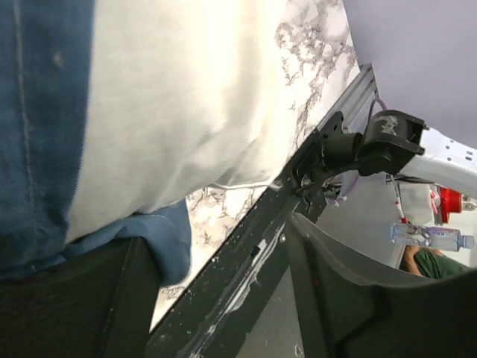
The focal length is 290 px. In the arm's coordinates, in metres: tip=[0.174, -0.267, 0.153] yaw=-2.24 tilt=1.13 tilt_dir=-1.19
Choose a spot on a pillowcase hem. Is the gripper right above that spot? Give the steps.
Pillowcase hem: pixel (160, 239)
Spot straight below the gripper: (108, 208)
Error right in the image ≈ -0.037 m (measured in the arm's xy plane; from this camera angle, the point appears right of the landing spot)
Error up in the image ≈ -0.006 m
Image right, in the arm's axes = (cos(yaw), sin(yaw)) = (cos(-2.24), sin(-2.24)) = (-0.620, -0.784)
Image up, in the arm's axes = (-sin(yaw), cos(yaw)) = (0.784, -0.620)
Move = error right × image right + error up × image up = -0.037 × (-0.620, -0.784) + (-0.006) × (0.784, -0.620) = (0.018, 0.033) m
Goal = tip + move = (0.174, -0.267) + (0.018, 0.033) = (0.192, -0.234) m
Length of the move = √(0.018² + 0.033²) = 0.038 m
Lined up (within 0.02 m)? 0.038 ≥ 0.02, so no
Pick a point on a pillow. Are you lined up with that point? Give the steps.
Pillow: pixel (179, 104)
Spot straight below the gripper: (108, 208)
Error right in the image ≈ -0.061 m (measured in the arm's xy plane; from this camera angle, the point appears right of the landing spot)
Error up in the image ≈ 0.036 m
Image right, in the arm's axes = (cos(yaw), sin(yaw)) = (cos(-2.24), sin(-2.24)) = (-0.620, -0.784)
Image up, in the arm's axes = (-sin(yaw), cos(yaw)) = (0.784, -0.620)
Move = error right × image right + error up × image up = -0.061 × (-0.620, -0.784) + 0.036 × (0.784, -0.620) = (0.066, 0.026) m
Goal = tip + move = (0.174, -0.267) + (0.066, 0.026) = (0.240, -0.241) m
Length of the move = √(0.066² + 0.026²) = 0.071 m
Lined up (within 0.02 m)? 0.071 ≥ 0.02, so no
